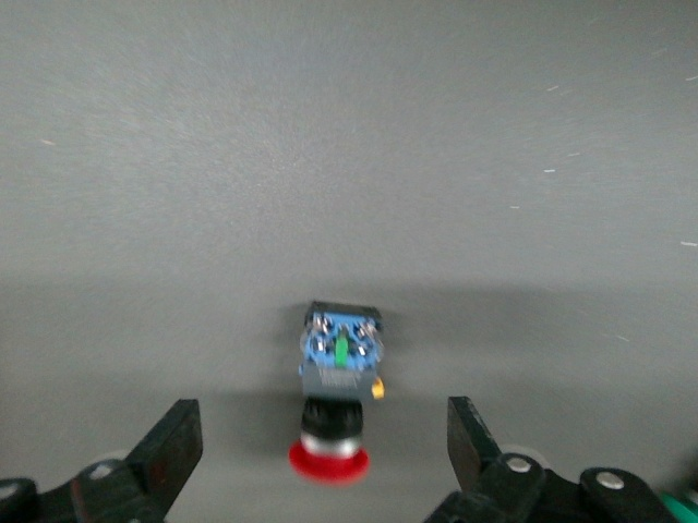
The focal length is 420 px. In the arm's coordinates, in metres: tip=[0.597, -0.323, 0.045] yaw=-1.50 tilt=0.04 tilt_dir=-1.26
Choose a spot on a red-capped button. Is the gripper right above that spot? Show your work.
Red-capped button: pixel (337, 394)
Where the gripper would land: (327, 399)
Error right in the image ≈ 0.004 m
Error up in the image ≈ 0.003 m
Image right, in the arm's axes = (cos(yaw), sin(yaw)) = (cos(-1.50), sin(-1.50)) = (0.071, -0.997)
Image up, in the arm's axes = (-sin(yaw), cos(yaw)) = (0.997, 0.071)
Move = error right × image right + error up × image up = 0.004 × (0.071, -0.997) + 0.003 × (0.997, 0.071) = (0.003, -0.004) m
Target = tip + move = (0.597, -0.323) + (0.003, -0.004) = (0.600, -0.327) m
Distance to move = √(0.003² + (-0.004)²) = 0.005 m
Lined up (within 0.02 m)? 0.005 < 0.02, so yes
